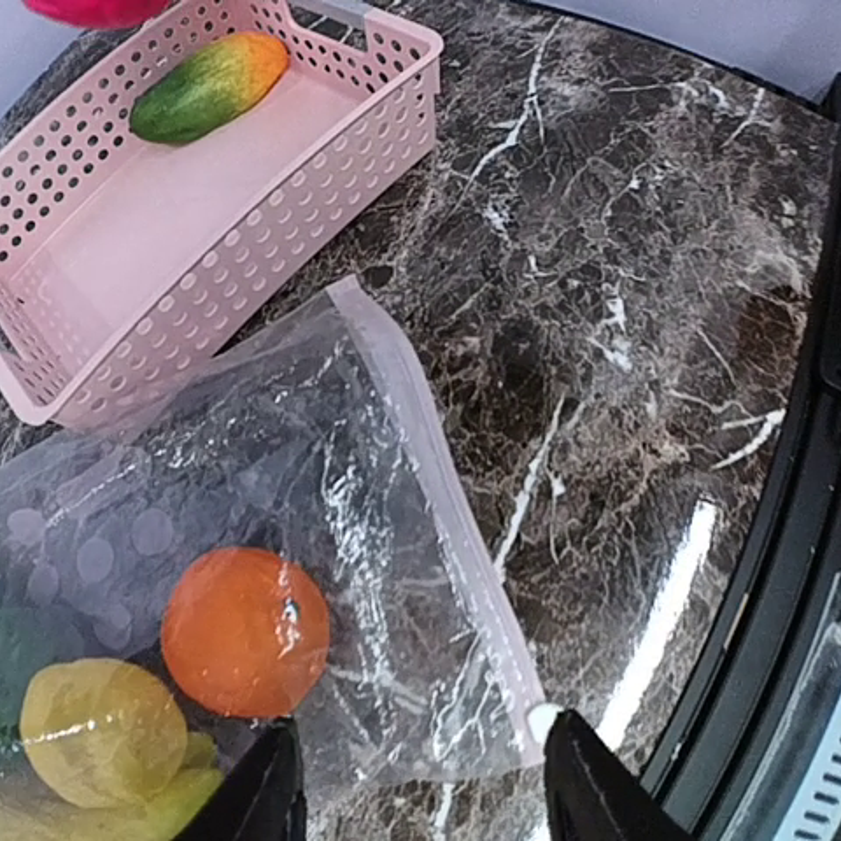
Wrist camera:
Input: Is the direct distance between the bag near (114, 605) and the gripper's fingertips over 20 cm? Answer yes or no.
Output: Yes
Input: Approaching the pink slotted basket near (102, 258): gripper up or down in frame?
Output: up
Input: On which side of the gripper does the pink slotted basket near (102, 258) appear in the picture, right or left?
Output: left
